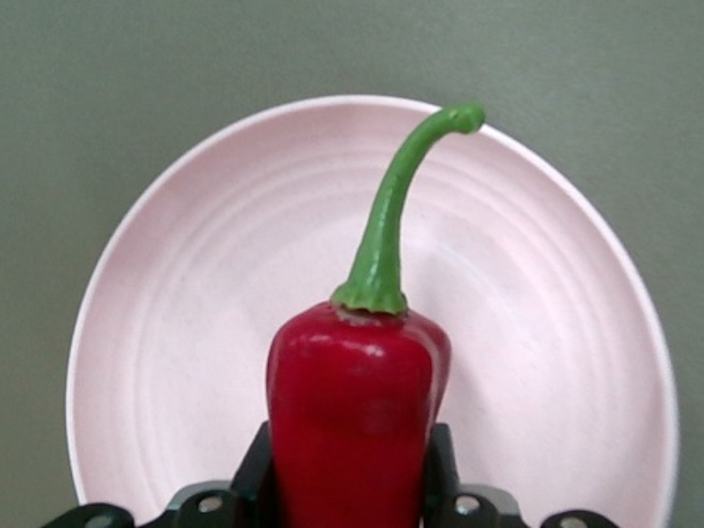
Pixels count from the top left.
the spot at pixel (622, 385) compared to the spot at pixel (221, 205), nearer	The spot at pixel (622, 385)
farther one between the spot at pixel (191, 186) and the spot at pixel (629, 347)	The spot at pixel (191, 186)
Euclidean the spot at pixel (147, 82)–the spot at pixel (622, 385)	0.210 meters
